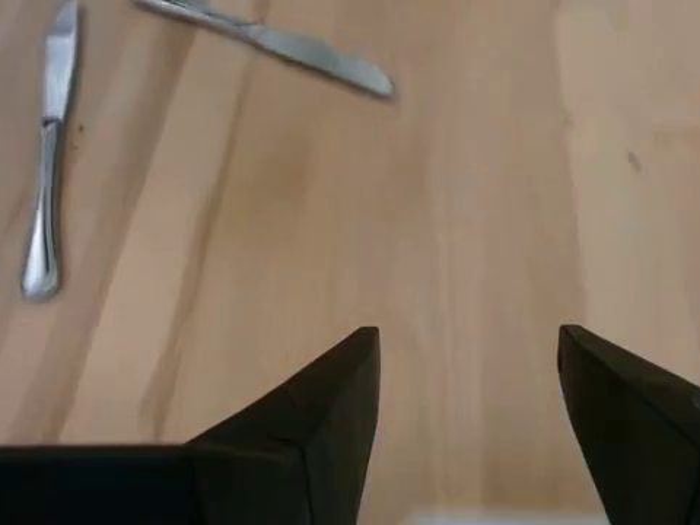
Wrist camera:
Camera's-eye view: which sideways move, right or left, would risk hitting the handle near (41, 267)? left
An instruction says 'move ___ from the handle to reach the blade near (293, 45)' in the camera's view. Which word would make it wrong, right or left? left
